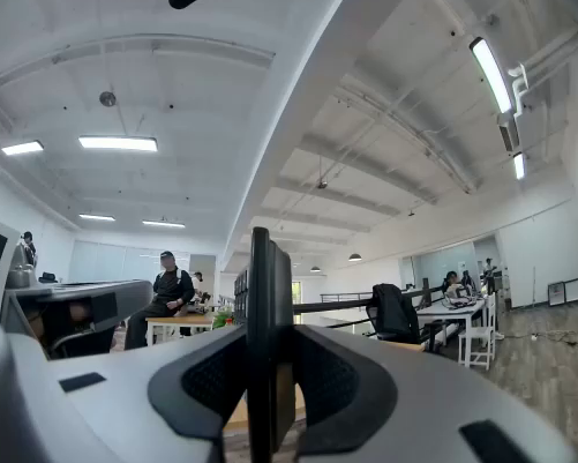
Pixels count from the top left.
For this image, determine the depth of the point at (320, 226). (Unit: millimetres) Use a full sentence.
The point at (320, 226) lies at roughly 6595 mm from the camera.
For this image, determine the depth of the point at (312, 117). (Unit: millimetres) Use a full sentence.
The point at (312, 117) lies at roughly 996 mm from the camera.
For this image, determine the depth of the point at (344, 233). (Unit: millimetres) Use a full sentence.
The point at (344, 233) lies at roughly 7304 mm from the camera.
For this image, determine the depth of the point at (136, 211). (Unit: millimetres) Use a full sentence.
The point at (136, 211) lies at roughly 4730 mm from the camera.
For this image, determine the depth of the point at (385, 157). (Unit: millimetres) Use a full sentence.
The point at (385, 157) lies at roughly 3296 mm from the camera.
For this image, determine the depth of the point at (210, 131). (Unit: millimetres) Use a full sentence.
The point at (210, 131) lies at roughly 2597 mm from the camera.
